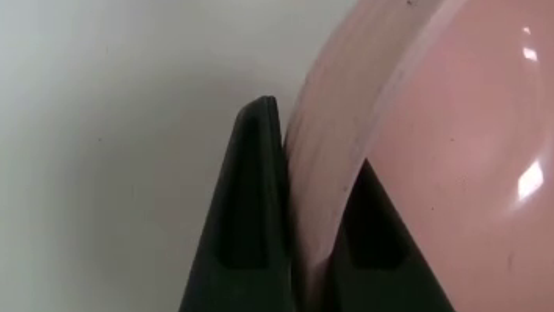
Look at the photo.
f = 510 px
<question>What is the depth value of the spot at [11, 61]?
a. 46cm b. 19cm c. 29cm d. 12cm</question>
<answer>b</answer>
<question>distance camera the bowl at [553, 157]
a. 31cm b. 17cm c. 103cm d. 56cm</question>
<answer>b</answer>
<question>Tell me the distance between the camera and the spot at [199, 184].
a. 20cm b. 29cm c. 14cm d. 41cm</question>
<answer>a</answer>
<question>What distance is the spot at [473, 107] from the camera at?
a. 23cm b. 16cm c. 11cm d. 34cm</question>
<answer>b</answer>
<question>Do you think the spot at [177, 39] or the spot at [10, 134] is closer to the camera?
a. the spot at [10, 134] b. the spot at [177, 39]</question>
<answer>a</answer>
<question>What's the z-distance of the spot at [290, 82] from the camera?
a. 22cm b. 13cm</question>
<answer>a</answer>
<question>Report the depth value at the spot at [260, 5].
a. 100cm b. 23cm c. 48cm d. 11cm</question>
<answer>b</answer>
